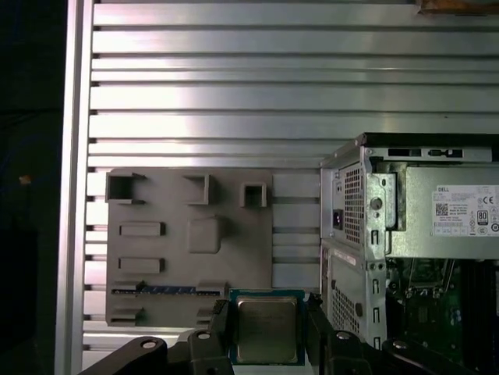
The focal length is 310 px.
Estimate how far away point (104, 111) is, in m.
0.43
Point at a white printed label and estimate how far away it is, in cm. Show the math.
Location: (465, 208)
Endpoints: (465, 185), (465, 236)
Span in pixels = 236 - 185 = 51 px
Actual span ~ 4.2 cm
Depth = focal length * actual span / span in pixels = 310 * 4.2 / 51 = 25.5 cm
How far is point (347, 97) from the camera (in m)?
0.42
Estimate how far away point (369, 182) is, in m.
0.24
